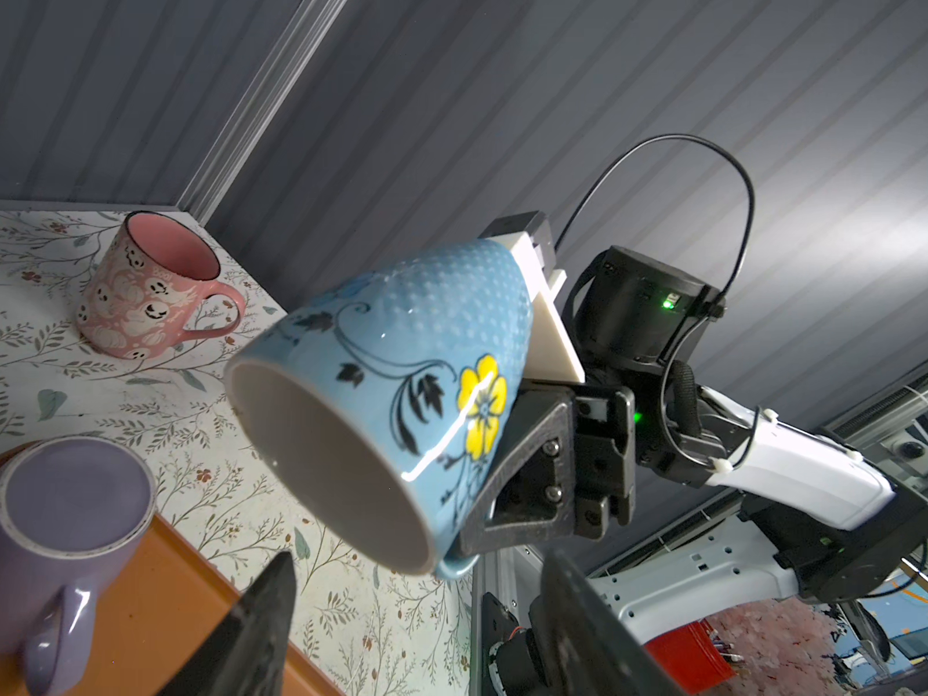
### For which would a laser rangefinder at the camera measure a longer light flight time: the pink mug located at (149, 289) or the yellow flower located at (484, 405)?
The pink mug.

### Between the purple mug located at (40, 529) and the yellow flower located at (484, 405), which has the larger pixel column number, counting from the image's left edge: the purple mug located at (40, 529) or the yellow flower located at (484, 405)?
The yellow flower.

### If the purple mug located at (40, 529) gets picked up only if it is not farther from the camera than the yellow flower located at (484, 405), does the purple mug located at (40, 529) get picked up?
No.

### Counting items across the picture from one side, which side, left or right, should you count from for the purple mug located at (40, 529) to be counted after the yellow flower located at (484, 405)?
Right.

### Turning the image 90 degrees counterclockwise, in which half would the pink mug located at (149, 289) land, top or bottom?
Bottom.

